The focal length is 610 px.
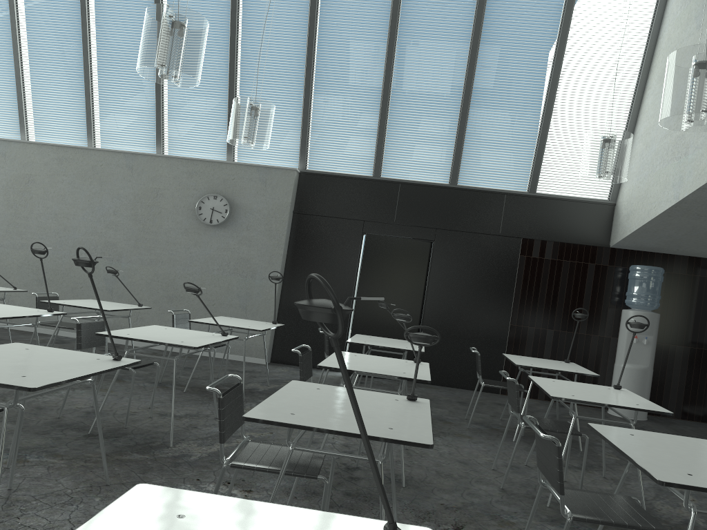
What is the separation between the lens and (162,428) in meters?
4.30

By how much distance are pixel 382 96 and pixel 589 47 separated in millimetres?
2486

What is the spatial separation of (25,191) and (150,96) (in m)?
2.13

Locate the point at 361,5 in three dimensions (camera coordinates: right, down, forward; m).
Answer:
(0.10, -3.15, 7.45)

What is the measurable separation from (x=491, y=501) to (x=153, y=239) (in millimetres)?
5821

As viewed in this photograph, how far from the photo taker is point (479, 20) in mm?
7250

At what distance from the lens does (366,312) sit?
7.69 meters

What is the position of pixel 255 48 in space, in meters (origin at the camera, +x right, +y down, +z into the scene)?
(-1.24, -2.74, 7.76)

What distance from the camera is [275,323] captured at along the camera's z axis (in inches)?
247

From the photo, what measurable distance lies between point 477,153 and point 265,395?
400cm

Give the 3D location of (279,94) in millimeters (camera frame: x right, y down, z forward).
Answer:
(-946, -2189, 7874)

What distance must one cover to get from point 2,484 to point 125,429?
118 cm

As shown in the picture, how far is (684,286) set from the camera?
7.45 m

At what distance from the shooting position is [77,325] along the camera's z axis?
427cm

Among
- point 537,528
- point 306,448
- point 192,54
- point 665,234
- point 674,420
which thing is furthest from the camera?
point 674,420

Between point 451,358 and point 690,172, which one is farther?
point 451,358

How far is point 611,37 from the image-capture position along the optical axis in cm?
713

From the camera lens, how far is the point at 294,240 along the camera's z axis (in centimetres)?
803

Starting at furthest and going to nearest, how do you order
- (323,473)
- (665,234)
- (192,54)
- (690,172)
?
(665,234) → (690,172) → (323,473) → (192,54)

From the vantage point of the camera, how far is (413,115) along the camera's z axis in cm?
770

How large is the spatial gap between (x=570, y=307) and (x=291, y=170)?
3.92 metres

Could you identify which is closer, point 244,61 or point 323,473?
point 323,473

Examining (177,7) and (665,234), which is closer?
(177,7)
